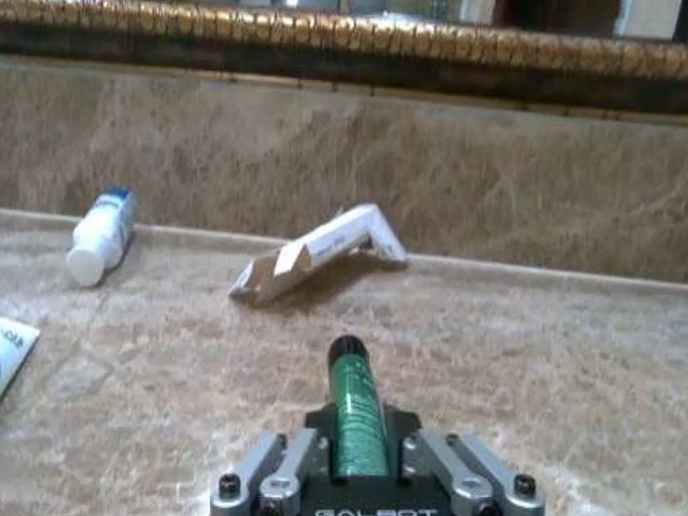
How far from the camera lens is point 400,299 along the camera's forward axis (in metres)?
0.387

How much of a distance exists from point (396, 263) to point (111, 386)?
28.4 centimetres

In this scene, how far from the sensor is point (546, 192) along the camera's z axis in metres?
0.462

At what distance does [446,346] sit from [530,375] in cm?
5.9

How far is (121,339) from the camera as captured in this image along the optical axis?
0.964 feet

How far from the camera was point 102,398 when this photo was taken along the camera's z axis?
0.792 feet

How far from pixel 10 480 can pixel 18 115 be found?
40.4 centimetres

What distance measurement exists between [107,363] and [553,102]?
431 millimetres

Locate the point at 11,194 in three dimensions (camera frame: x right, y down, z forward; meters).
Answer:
(-0.380, -0.054, 0.497)

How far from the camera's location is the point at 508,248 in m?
0.476

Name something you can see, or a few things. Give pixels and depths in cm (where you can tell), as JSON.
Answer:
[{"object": "dark green tube", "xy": [358, 419]}, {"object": "white folded sachet", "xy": [320, 249], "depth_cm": 35.3}]

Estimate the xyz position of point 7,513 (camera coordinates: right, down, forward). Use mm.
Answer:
(-139, 79, 175)

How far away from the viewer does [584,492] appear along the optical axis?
0.211m

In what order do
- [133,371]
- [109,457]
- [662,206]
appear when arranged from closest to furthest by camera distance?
1. [109,457]
2. [133,371]
3. [662,206]

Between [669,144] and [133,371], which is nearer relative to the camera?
[133,371]

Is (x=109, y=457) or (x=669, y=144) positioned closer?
(x=109, y=457)

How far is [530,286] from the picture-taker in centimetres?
43.9

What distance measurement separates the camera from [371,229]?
423 millimetres
